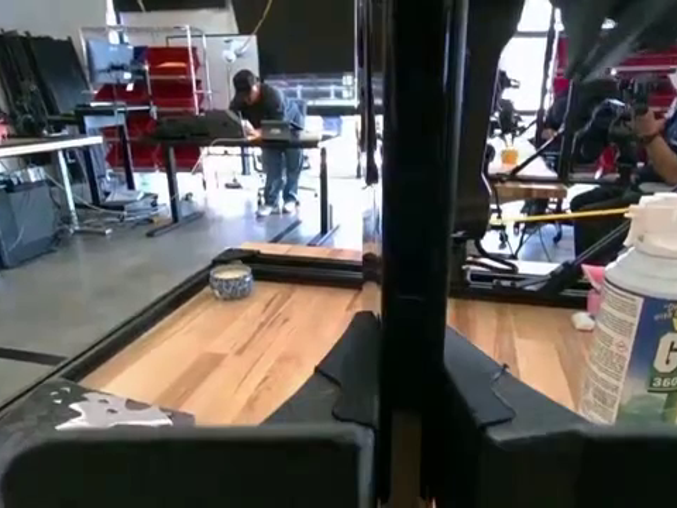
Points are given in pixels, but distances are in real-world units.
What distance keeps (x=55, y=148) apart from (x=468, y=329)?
12.730ft

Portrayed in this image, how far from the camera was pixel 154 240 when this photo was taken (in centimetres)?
382.0

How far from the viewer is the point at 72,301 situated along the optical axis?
275.7 centimetres

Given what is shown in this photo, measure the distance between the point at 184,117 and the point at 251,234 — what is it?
3.615 ft

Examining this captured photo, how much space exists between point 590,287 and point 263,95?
10.877ft

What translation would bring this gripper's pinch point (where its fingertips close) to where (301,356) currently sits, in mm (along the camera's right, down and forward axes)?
(-57, 97, 414)

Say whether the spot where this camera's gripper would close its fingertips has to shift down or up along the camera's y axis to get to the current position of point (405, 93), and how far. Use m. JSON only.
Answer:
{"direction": "up", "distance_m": 0.043}

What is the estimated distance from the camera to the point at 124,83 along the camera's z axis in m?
4.343

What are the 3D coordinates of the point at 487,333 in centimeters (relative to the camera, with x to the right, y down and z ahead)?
(18.6, 10.0, 56.1)

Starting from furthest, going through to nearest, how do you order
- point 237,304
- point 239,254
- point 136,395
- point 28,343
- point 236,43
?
point 236,43 > point 28,343 > point 239,254 > point 237,304 > point 136,395

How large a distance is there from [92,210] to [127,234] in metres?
0.654

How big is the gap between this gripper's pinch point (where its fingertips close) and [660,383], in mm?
299

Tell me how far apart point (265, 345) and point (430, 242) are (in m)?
0.502

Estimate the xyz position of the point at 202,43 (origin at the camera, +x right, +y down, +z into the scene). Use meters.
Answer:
(-1.299, -2.015, 4.414)

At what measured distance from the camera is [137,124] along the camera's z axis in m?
4.466

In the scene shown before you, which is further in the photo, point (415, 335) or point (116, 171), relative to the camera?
point (116, 171)

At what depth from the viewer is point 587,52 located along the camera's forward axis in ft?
0.722

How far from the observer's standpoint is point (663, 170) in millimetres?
2074

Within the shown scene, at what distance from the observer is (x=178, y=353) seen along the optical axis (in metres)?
0.537

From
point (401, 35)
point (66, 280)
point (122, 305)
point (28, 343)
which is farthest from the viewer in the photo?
point (66, 280)

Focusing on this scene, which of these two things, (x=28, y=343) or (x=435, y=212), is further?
(x=28, y=343)

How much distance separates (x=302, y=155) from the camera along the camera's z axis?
3.869 m

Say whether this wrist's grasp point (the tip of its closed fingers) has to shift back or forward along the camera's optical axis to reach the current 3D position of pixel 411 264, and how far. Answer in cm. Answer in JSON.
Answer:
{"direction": "back", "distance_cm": 3.8}

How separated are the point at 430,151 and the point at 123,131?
4.872m

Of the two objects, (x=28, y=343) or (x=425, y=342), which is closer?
(x=425, y=342)

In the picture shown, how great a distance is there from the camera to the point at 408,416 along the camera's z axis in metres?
0.076

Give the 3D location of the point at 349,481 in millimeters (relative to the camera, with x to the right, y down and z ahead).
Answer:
(1, 18, 35)
